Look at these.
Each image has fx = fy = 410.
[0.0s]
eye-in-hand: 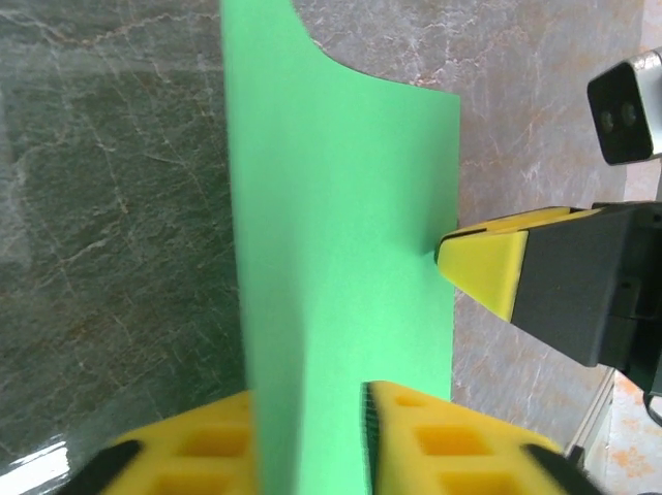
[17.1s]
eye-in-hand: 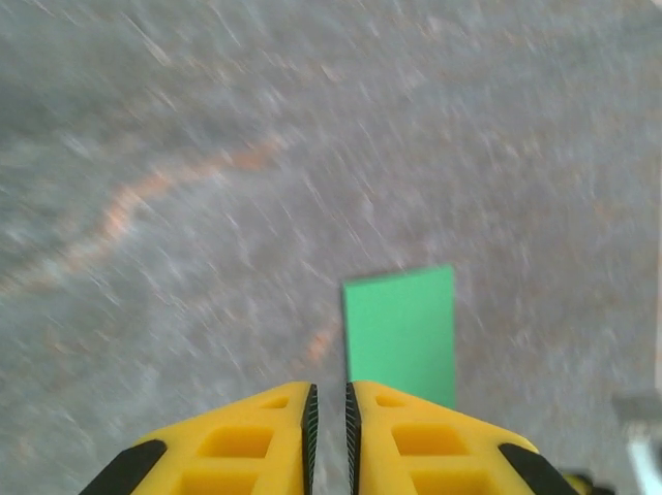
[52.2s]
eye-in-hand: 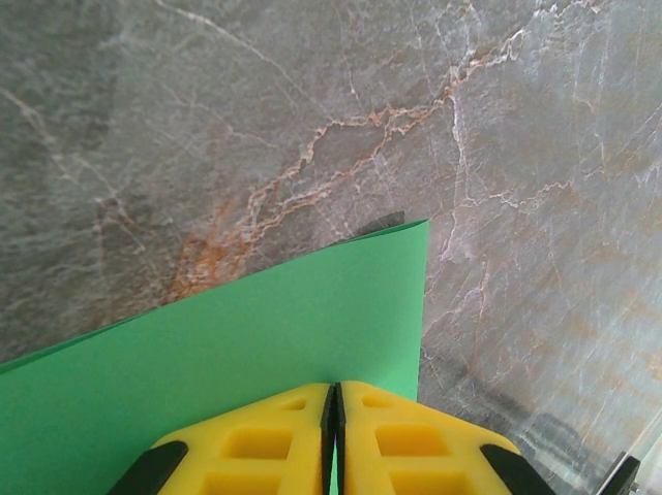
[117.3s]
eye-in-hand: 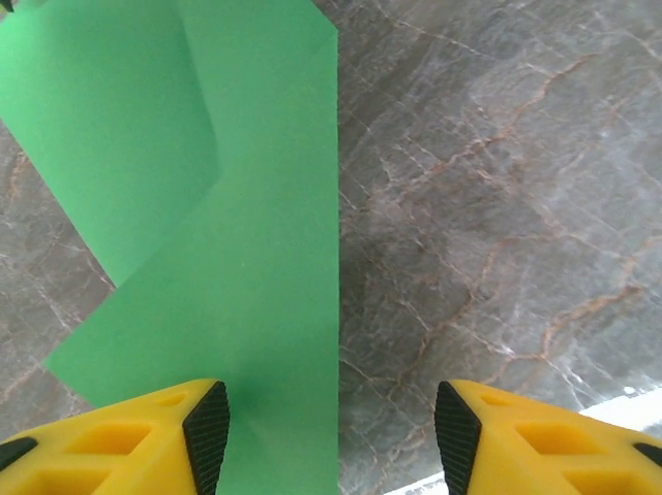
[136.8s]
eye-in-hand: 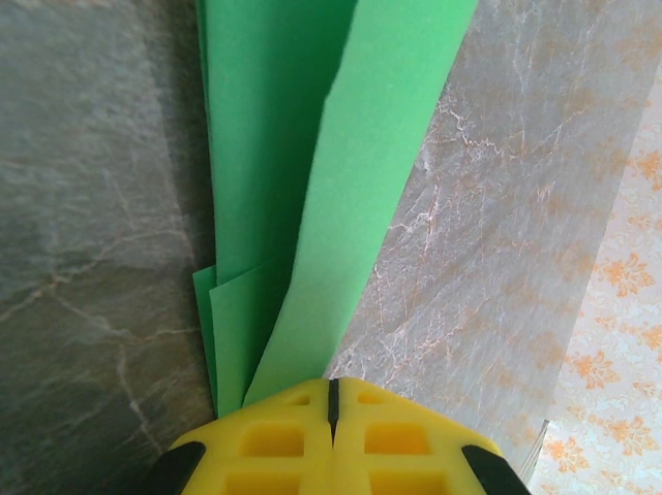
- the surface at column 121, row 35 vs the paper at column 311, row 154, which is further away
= paper at column 311, row 154
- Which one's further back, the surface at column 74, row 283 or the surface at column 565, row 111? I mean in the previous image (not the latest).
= surface at column 74, row 283
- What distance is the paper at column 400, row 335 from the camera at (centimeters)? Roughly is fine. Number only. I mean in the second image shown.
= 25
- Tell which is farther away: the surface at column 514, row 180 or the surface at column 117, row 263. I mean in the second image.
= surface at column 514, row 180
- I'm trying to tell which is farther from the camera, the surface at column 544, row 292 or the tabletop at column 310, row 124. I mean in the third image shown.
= surface at column 544, row 292
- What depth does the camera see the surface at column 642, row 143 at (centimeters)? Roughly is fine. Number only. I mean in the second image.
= 49
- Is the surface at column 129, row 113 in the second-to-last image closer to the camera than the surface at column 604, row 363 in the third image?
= Yes
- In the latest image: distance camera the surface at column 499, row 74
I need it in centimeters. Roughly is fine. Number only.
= 12
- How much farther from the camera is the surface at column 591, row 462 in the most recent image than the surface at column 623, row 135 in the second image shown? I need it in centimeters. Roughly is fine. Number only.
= 13
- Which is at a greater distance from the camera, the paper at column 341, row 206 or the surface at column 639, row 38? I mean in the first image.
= surface at column 639, row 38
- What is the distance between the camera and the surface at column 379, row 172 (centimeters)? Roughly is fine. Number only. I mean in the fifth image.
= 7
